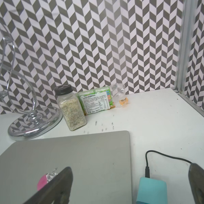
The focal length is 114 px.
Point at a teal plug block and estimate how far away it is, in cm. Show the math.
Location: (151, 190)
Edges: (138, 190), (166, 190)
Apparent size = 166 - 138 = 28 px
True size: about 4.1 cm
Depth = focal length * true size / apparent size = 114 * 4.1 / 28 = 16.7 cm
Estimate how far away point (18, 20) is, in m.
0.383
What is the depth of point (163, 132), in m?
0.290
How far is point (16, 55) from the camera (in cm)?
42.3
